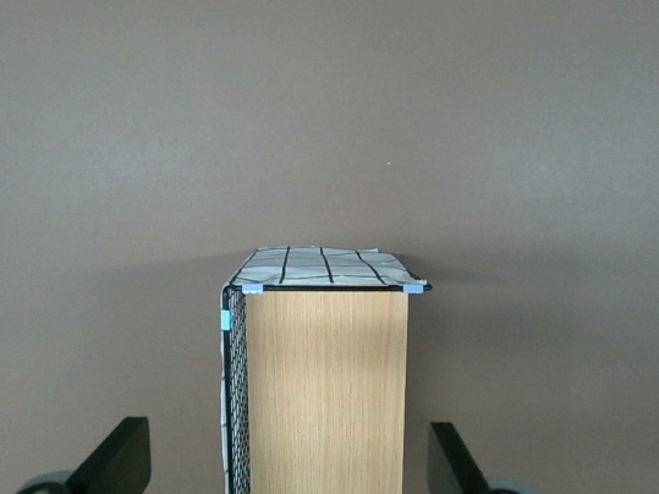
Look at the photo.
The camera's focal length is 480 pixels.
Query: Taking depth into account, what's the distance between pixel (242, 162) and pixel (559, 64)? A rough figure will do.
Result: distance from pixel (242, 162) to pixel (559, 64) is roughly 367 millimetres
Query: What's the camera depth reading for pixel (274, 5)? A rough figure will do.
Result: The range from the camera to pixel (274, 5) is 521 millimetres.
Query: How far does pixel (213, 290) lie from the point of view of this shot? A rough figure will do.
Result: Measured from the camera, pixel (213, 290) is 551 millimetres away.
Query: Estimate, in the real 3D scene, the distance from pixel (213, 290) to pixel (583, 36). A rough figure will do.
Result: Pixel (583, 36) lies at a distance from pixel (213, 290) of about 502 millimetres.
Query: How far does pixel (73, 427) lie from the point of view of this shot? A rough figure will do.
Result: In camera coordinates, pixel (73, 427) has a depth of 547 millimetres.
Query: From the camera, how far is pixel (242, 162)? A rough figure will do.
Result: The image puts pixel (242, 162) at a depth of 532 millimetres.
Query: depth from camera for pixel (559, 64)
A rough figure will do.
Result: Measured from the camera, pixel (559, 64) is 537 millimetres away.
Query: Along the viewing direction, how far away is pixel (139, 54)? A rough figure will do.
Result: Pixel (139, 54) sits 519 millimetres from the camera.
